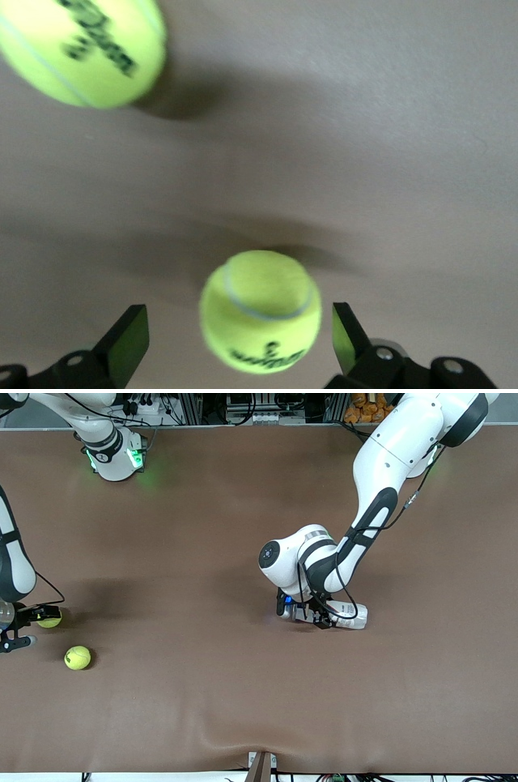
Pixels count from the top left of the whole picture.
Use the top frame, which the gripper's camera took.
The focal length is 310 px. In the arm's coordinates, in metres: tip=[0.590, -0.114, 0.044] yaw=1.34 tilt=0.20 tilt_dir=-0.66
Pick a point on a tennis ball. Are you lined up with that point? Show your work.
Tennis ball: pixel (260, 311)
Spot straight below the gripper: (240, 309)
Offset right in the picture ≈ 0.011 m
Offset up in the picture ≈ 0.005 m
Picture right, in the arm's axes = (cos(yaw), sin(yaw)) = (cos(1.34), sin(1.34)) = (0.229, 0.973)
Picture up, in the arm's axes = (-sin(yaw), cos(yaw)) = (-0.973, 0.229)
Move = offset right · picture right + offset up · picture up = 0.011 · (0.229, 0.973) + 0.005 · (-0.973, 0.229) = (-0.002, 0.012) m
Goal = tip + move = (0.590, -0.114) + (-0.002, 0.012) = (0.588, -0.102) m
Length of the move = √((-0.002)² + 0.012²) = 0.012 m
Lined up (within 0.02 m)? 0.012 < 0.02, so yes
